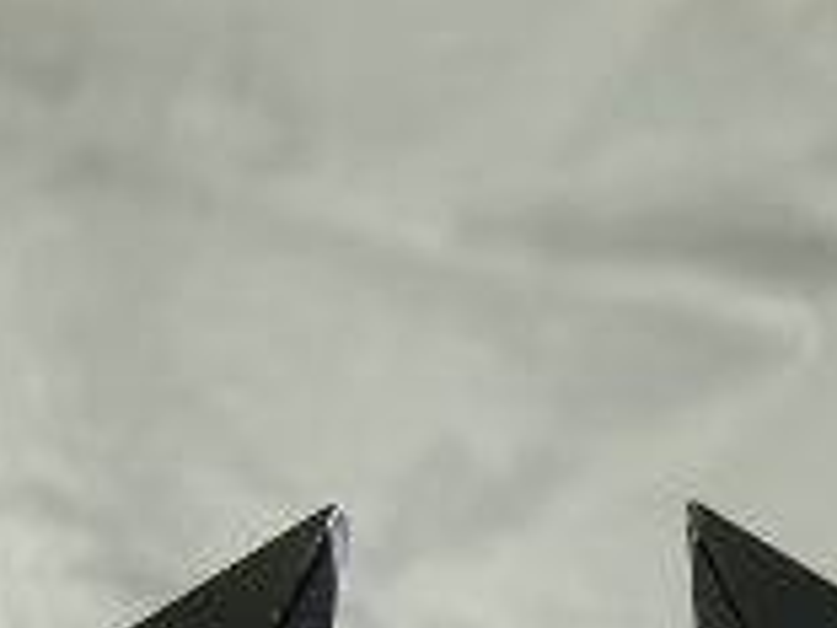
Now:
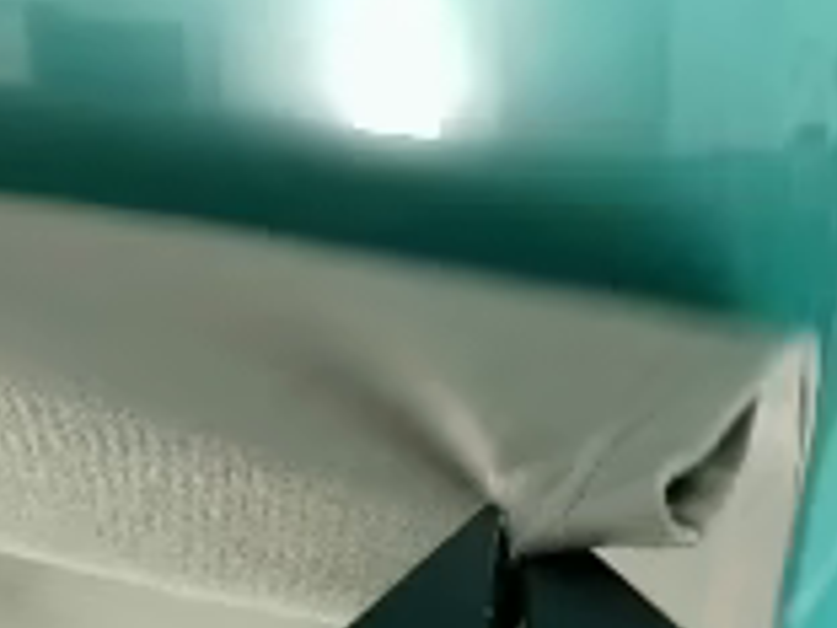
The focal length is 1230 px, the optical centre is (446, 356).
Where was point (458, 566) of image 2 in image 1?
on the gripper
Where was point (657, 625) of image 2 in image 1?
on the gripper
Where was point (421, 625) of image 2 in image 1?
on the gripper
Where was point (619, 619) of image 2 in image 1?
on the gripper
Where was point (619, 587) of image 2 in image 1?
on the gripper
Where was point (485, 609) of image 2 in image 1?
on the gripper
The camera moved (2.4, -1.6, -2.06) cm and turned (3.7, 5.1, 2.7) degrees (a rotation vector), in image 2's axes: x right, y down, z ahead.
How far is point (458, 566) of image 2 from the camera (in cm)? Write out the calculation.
Same point in image 1: it moves with the camera, so can't triangulate
Estimated depth ≈ 14.5 cm
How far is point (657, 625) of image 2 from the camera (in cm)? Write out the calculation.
Same point in image 1: it moves with the camera, so can't triangulate
Estimated depth ≈ 12.9 cm
